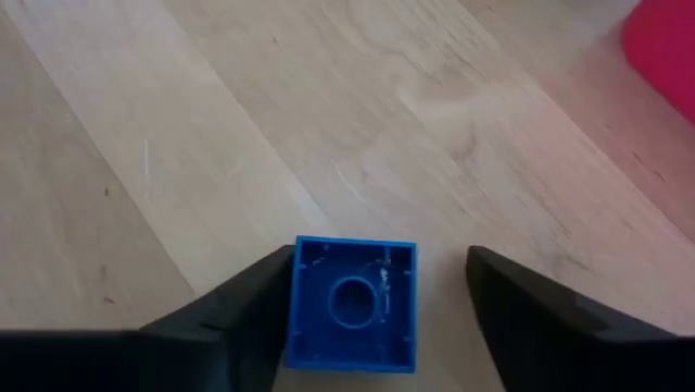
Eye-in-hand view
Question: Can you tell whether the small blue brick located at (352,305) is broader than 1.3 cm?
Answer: Yes.

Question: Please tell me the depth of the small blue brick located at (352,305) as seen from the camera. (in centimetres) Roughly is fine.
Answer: The image puts the small blue brick located at (352,305) at a depth of 9 cm.

